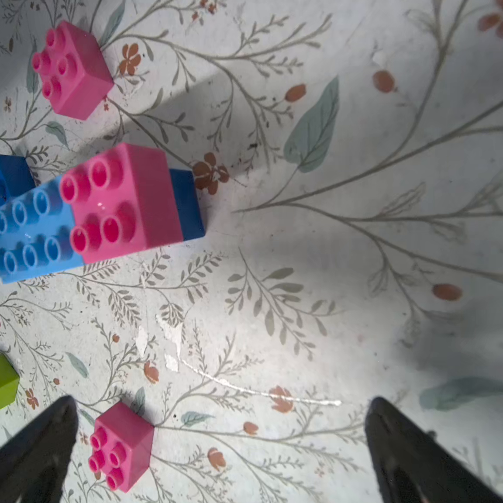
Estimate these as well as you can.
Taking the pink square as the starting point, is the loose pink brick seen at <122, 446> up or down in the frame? down
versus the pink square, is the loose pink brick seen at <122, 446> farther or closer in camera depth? farther
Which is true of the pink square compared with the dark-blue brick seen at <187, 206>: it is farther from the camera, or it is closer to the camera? closer
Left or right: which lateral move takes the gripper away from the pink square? right
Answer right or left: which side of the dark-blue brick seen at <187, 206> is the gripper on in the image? right
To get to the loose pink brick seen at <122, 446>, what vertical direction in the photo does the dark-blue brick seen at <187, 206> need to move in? down
